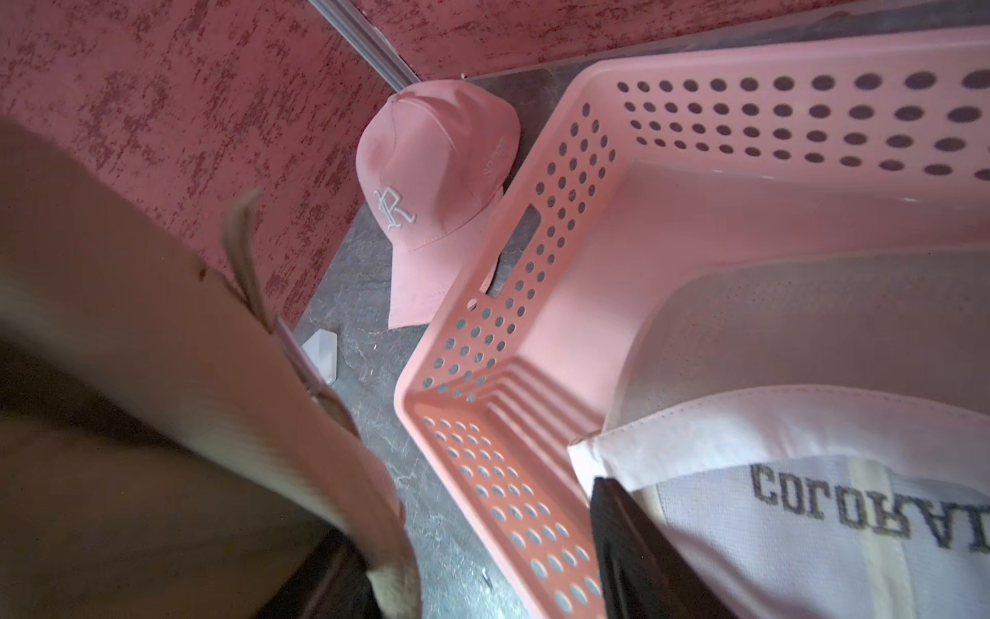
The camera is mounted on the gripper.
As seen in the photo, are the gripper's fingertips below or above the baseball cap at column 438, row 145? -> In the photo, the gripper's fingertips are below the baseball cap at column 438, row 145.
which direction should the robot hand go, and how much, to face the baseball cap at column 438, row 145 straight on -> Pointing the fingers straight at the baseball cap at column 438, row 145 calls for a shift of 2.0 inches to the left and 2.6 inches up.
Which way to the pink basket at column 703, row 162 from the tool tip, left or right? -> Relative to my fingers, the pink basket is on my right.
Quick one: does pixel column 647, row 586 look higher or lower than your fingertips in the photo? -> Pixel column 647, row 586 is lower in the photo.
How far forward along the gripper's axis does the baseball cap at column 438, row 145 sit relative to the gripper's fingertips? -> The fingertips would draw even with the baseball cap at column 438, row 145 after a forward move of 11.5 inches.
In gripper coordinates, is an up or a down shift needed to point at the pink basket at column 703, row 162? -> For pointing at the pink basket at column 703, row 162, the required vertical shift in the gripper's frame is up.
